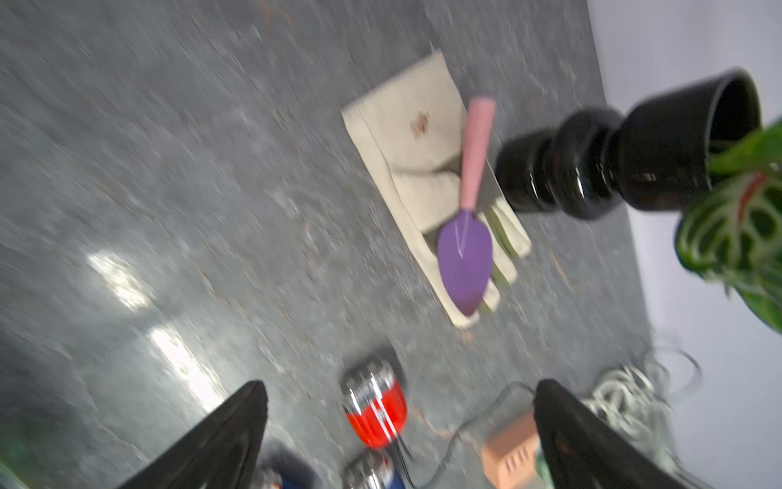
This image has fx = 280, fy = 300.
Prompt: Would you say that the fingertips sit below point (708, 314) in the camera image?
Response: yes

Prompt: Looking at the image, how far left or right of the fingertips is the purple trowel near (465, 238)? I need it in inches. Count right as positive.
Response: 3.1

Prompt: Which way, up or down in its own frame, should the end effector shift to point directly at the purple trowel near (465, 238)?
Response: down

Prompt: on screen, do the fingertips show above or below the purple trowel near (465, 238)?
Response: below

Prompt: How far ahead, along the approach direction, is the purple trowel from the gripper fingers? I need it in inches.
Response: 8.3

